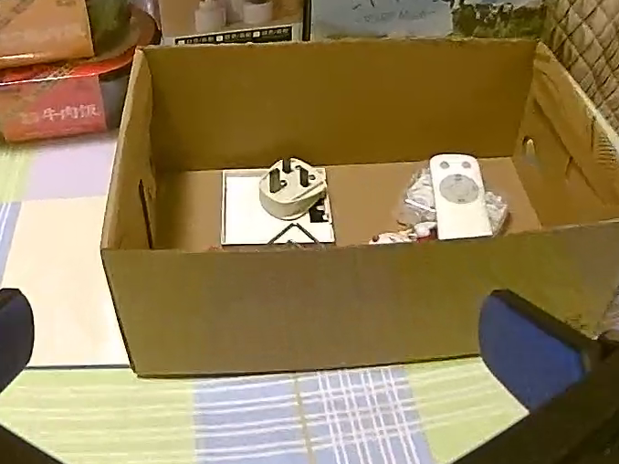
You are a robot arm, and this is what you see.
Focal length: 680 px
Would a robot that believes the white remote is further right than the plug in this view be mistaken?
No
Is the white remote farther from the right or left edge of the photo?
Left
